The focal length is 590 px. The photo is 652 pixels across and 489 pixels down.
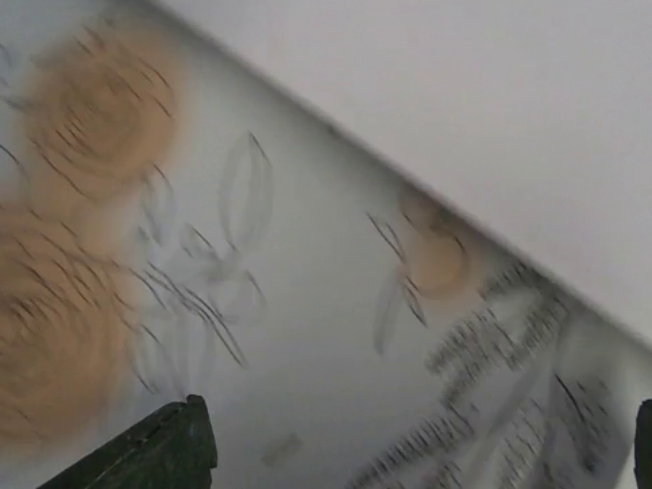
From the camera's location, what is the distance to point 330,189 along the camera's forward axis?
106 mm

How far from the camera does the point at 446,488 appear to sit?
10.1cm

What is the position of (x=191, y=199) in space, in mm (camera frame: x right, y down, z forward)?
(-24, -8, 110)

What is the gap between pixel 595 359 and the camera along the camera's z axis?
9.8cm

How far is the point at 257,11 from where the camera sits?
11.0cm

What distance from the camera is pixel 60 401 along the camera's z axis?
11.2 centimetres

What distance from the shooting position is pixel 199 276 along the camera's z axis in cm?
10.9

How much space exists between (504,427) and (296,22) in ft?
0.270

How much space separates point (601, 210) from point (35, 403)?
0.350 ft

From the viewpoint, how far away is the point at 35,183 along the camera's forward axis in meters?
0.115

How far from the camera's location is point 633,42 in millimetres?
99

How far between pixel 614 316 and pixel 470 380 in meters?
0.028

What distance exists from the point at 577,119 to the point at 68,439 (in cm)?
10.7

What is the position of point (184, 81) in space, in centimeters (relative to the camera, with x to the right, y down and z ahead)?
(-2.6, -3.0, 11.1)

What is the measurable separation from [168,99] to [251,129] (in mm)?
17

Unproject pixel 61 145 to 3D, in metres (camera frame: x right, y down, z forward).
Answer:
(-0.048, -0.018, 0.114)

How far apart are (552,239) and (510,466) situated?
1.59 inches

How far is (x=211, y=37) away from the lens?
0.364 ft
